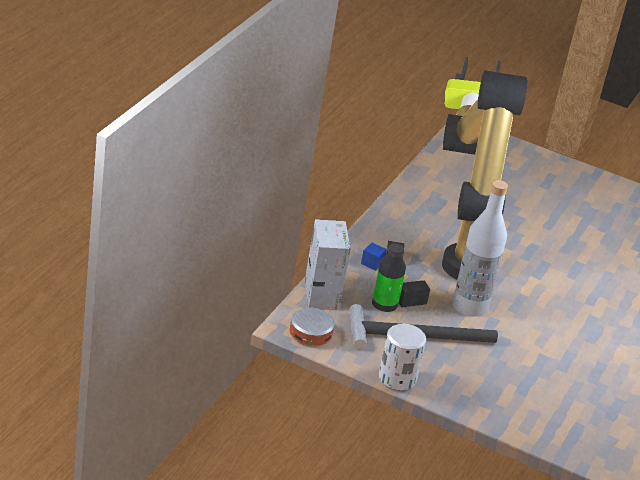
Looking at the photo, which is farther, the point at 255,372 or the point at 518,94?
the point at 255,372

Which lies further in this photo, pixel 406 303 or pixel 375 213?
pixel 375 213

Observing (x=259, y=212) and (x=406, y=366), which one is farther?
(x=259, y=212)

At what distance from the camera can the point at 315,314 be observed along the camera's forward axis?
10.281ft

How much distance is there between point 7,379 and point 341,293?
4.312 ft

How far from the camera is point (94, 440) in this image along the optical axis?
3534 mm

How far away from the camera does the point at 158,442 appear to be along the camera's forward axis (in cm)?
391.4

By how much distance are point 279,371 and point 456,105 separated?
3.529ft

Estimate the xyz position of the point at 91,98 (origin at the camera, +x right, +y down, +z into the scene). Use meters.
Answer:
(-0.762, -0.472, 5.326)

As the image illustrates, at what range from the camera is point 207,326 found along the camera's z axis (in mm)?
3925

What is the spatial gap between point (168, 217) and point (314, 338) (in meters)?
0.532

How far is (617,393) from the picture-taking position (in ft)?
10.241

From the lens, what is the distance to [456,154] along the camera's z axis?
3.757m

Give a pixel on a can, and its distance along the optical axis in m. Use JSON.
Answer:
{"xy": [402, 356], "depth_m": 2.984}

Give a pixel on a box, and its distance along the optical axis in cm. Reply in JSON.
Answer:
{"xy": [327, 264], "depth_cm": 314.1}

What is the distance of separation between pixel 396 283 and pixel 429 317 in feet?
0.354

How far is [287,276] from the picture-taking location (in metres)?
4.356

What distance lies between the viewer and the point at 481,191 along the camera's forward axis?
10.676 ft

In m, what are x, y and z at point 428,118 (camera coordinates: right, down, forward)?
(0.375, -0.420, 5.527)
